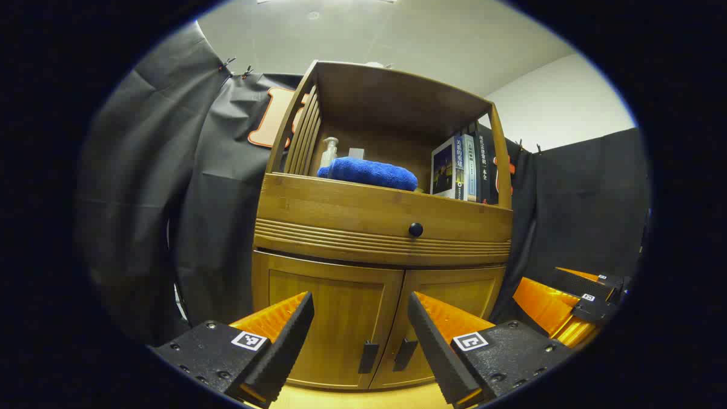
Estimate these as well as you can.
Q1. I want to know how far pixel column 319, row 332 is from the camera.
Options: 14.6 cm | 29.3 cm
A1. 29.3 cm

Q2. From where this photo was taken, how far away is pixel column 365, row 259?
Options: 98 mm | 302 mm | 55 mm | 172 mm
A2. 302 mm

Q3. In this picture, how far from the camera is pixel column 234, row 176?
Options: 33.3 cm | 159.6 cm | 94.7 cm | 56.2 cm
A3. 56.2 cm

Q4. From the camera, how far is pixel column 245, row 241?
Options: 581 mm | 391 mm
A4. 581 mm

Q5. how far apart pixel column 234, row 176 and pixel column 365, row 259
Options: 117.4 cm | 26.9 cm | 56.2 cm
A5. 56.2 cm

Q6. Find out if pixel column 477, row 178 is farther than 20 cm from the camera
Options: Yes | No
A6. Yes

